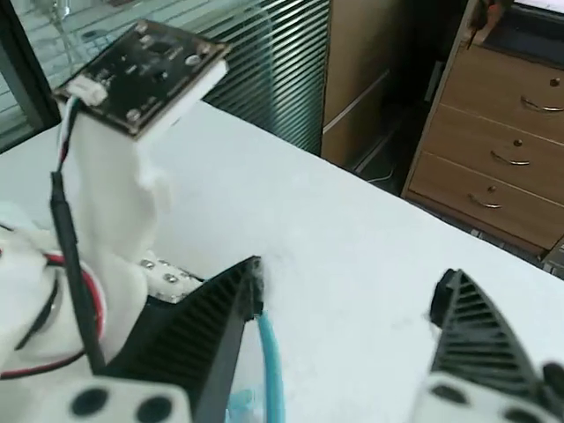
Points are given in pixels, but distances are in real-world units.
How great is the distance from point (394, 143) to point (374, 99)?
21.8cm

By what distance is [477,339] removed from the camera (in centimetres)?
8.9

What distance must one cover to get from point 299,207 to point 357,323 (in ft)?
0.563

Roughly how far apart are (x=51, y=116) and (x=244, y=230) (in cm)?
39.4

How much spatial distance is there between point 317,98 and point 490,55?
0.481 metres

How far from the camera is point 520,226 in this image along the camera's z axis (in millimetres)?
1314

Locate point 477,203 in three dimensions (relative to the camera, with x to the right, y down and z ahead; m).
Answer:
(0.635, -0.029, 1.353)

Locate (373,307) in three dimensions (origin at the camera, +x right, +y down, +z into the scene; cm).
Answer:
(8.9, 10.2, 42.5)

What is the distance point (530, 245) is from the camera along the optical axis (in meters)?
1.337

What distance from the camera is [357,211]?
0.513 m

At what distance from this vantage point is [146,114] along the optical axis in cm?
11.5

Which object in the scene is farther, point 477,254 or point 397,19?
point 397,19

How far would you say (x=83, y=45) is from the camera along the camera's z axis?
68.7 centimetres

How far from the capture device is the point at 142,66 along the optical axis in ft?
0.410

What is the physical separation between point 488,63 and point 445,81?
0.403ft

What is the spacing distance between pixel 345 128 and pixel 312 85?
0.976 ft

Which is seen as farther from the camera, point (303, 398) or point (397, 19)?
point (397, 19)

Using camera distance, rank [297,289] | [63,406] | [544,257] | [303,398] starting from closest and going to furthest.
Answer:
[63,406] → [303,398] → [297,289] → [544,257]

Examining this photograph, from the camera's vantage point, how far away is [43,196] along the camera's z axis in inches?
20.90

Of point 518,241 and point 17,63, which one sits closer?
point 17,63

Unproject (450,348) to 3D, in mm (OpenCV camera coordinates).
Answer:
(35, 30, 87)

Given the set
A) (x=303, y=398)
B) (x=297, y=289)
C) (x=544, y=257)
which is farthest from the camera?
(x=544, y=257)

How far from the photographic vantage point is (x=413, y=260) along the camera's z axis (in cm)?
46.5
